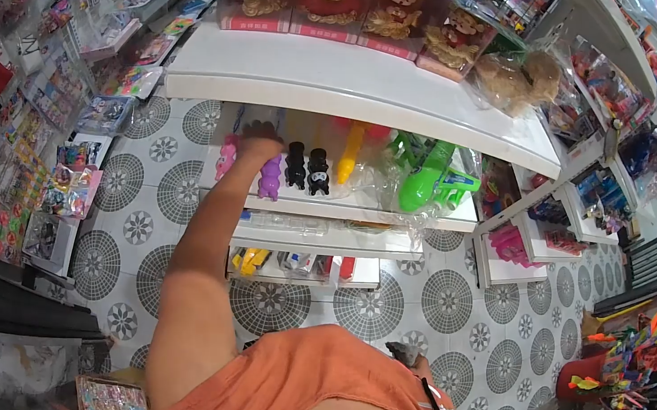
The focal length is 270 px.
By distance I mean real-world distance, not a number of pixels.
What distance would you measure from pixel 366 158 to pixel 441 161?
17.6 centimetres

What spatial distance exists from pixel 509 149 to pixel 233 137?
1.736 feet

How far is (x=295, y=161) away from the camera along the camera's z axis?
1.894ft

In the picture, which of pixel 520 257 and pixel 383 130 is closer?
pixel 383 130

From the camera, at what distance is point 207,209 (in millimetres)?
367

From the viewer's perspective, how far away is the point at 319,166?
59.3 centimetres

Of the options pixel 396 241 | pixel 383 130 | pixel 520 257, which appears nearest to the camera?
pixel 383 130

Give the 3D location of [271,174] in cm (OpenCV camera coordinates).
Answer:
(-11.6, -6.2, 54.8)

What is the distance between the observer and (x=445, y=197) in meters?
0.599

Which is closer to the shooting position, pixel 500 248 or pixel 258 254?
pixel 258 254

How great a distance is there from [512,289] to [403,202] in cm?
158.7

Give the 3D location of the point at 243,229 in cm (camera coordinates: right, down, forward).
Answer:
(-26.7, 7.5, 82.7)

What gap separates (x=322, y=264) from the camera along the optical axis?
3.657 ft

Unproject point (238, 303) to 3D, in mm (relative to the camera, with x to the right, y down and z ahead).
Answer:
(-417, 457, 1162)

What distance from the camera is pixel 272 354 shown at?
0.756 feet

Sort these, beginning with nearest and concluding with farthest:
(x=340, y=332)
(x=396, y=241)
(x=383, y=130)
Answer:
(x=340, y=332), (x=383, y=130), (x=396, y=241)

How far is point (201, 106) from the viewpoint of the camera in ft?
5.242

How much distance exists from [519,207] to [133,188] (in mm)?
2164

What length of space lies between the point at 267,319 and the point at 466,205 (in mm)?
975

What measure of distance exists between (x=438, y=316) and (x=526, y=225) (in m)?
0.701

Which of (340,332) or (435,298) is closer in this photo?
(340,332)

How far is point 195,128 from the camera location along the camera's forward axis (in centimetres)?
148.5

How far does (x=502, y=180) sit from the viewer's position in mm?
1655
